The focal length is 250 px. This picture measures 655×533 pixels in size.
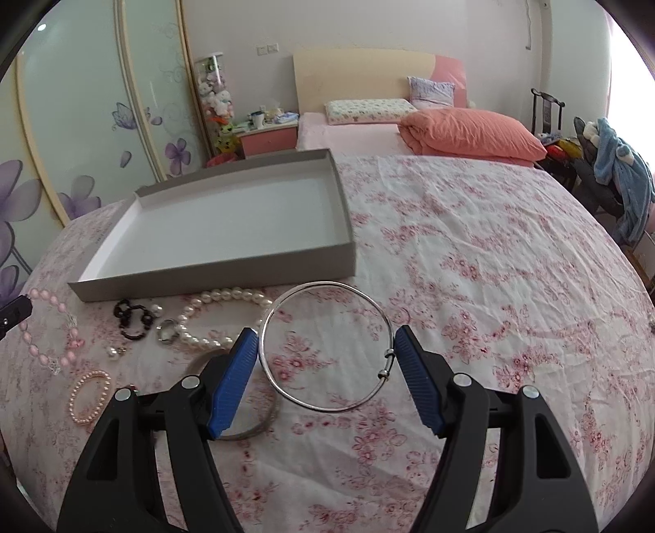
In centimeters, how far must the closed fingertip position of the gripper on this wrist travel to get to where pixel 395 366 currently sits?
5.0

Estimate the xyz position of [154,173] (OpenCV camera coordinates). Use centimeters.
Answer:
(-110.4, -59.4, 126.9)

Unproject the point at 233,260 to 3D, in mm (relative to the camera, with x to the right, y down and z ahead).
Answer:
(-66, -4, 170)

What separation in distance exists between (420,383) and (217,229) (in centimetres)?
25.0

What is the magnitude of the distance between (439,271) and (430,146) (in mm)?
1000

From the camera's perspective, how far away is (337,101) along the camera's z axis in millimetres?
1672

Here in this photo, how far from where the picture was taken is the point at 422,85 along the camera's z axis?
1539 millimetres

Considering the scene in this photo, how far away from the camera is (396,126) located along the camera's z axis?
55.94 inches

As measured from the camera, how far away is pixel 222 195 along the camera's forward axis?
315 mm

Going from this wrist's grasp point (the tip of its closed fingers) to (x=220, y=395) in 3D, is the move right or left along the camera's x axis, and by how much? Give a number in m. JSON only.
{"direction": "left", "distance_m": 0.036}

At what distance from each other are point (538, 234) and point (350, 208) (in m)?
0.23

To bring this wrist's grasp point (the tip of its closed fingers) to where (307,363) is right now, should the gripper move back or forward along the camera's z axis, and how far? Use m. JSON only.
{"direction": "forward", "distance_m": 0.021}

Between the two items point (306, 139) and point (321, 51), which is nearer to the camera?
point (306, 139)

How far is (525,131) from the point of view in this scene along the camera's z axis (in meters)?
0.83

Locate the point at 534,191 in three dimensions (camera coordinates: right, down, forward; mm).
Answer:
(329, -118, 287)

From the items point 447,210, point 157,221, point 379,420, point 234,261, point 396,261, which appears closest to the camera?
point 379,420

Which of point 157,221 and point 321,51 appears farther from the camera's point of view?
point 321,51

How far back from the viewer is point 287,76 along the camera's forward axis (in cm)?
163.1

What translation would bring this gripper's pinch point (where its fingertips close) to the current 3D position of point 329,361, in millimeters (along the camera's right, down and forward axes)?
(1, 22, 21)

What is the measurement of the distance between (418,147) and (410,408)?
1252mm

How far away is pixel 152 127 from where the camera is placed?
114.6cm

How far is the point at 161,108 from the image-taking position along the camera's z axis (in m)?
1.20

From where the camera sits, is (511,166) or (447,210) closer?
(447,210)

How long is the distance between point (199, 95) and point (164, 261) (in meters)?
2.22

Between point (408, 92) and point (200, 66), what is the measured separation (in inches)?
68.36

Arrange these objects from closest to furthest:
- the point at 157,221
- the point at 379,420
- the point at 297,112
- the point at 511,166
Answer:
the point at 379,420
the point at 157,221
the point at 511,166
the point at 297,112

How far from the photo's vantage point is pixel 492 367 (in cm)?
13.0
